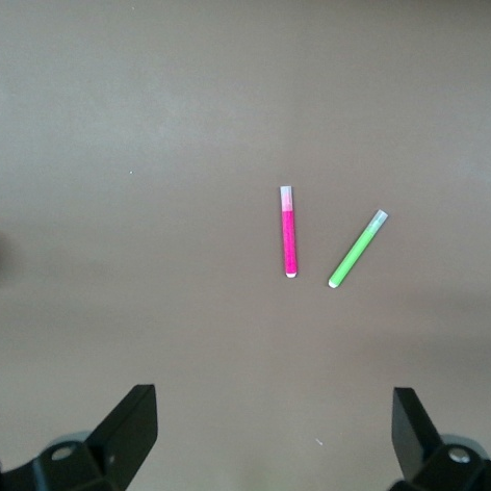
If the magenta-pink pen at pixel x=285, y=191 were nudged slightly leftward in the image, would it get farther sideways from the green pen at pixel x=361, y=243?
=> yes
Is the right half of the image free of the green pen at pixel x=361, y=243?
=> no
